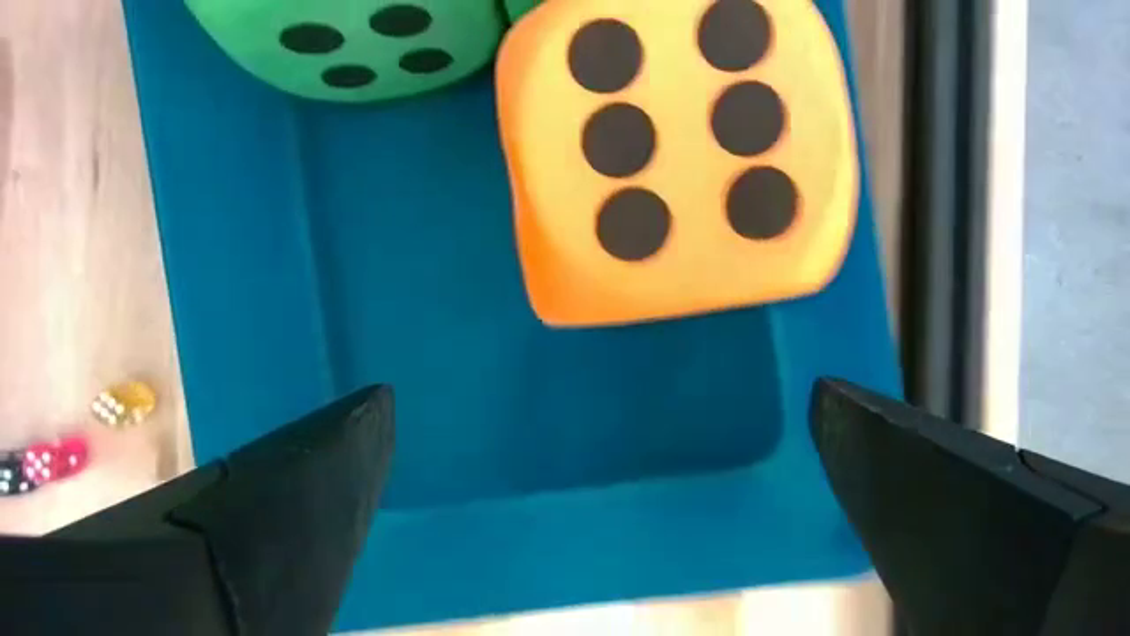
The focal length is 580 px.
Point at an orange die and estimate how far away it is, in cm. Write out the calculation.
Location: (680, 149)
Edges: (508, 168), (855, 141)
Apparent span = sqrt((855 - 508)**2 + (168 - 141)**2) = 348 px
True span ~ 7.8 cm
Distance from the camera = focal length * true span / apparent span = 580 * 7.8 / 348 = 13.0 cm
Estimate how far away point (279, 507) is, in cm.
7.0
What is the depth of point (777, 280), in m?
0.13
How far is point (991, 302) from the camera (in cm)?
19.1
